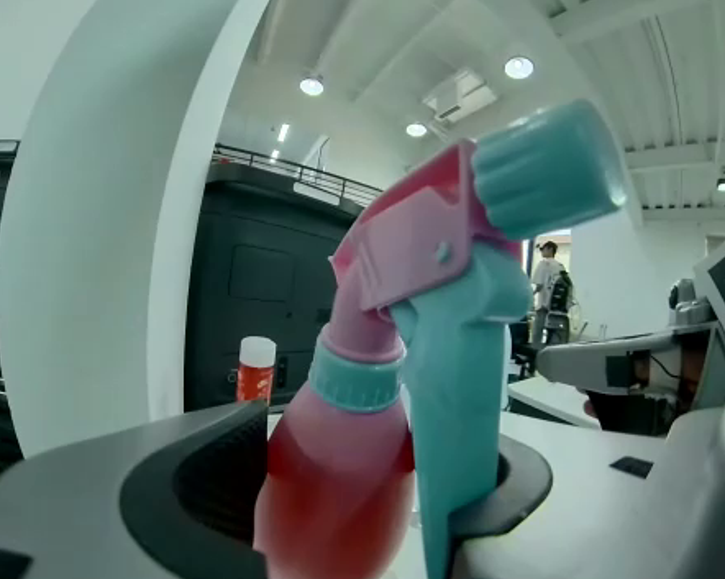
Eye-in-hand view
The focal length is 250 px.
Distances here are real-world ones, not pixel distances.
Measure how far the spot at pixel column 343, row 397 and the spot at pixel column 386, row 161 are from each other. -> roughly 6915 mm
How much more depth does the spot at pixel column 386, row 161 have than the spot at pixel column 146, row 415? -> Looks like 5875 mm.
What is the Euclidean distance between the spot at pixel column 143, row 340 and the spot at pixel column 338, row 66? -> roughly 6107 mm
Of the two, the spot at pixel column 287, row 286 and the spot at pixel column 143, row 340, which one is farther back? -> The spot at pixel column 287, row 286, I'd say.
